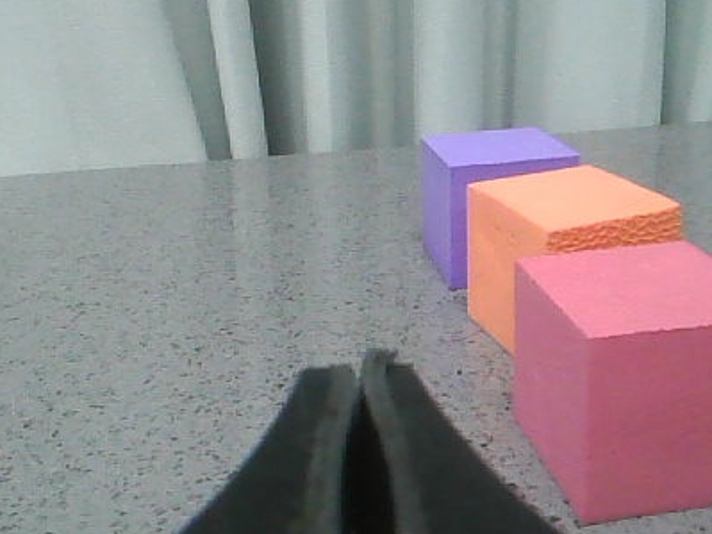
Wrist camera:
is the spot at pixel <207, 520> nearer to camera compared to the spot at pixel <61, 74>
yes
What's the depth of the spot at pixel <111, 475> in this frame? [mm] Tell me briefly.
286 mm.
Say how far the spot at pixel <263, 527> is from the spot at pixel <207, 520>. [mm] Tell me briefly.
Somewhere around 5 mm.
Estimate, in the real 3D scene, the distance from the spot at pixel <261, 111> to the spot at pixel <61, 74>. [mm] Tell me briefly.
Estimated: 143 mm.
